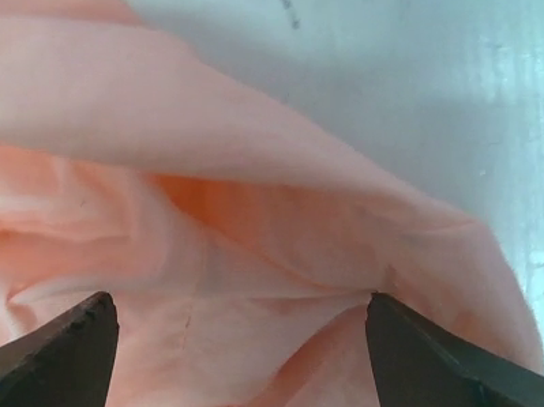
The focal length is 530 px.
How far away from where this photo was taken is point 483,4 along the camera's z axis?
0.441 feet

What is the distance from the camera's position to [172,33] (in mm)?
156

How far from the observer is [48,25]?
5.72 inches

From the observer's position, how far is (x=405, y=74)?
0.143 metres

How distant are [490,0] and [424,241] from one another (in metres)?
0.061

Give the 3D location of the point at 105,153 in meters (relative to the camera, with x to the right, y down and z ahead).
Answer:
(-0.046, -0.014, 0.147)

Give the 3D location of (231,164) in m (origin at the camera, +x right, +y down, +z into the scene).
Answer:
(-0.011, -0.010, 0.144)

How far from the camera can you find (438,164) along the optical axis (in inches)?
5.77

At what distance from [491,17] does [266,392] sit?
12.2 centimetres

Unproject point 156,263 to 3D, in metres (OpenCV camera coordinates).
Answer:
(-0.033, 0.017, 0.149)

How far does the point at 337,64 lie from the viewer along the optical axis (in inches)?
5.78

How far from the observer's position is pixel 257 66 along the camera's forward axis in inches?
5.99

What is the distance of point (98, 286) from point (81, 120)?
0.158ft

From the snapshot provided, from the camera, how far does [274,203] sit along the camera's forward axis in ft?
0.491

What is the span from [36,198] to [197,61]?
6.1cm

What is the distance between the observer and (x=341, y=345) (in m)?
0.156

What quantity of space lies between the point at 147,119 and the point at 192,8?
1.40 inches

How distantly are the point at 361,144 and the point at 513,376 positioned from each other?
7.8 centimetres
